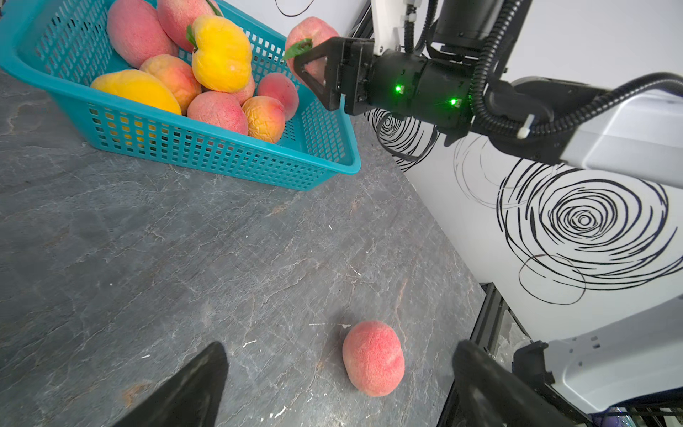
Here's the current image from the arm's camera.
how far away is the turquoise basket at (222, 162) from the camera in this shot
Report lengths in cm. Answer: 31.0
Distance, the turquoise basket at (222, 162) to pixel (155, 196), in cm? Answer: 8.3
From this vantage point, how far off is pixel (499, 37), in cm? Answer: 19.6
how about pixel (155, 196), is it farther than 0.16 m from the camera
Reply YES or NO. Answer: YES
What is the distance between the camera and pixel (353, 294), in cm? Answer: 38.0
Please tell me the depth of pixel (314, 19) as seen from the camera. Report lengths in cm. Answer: 29.5
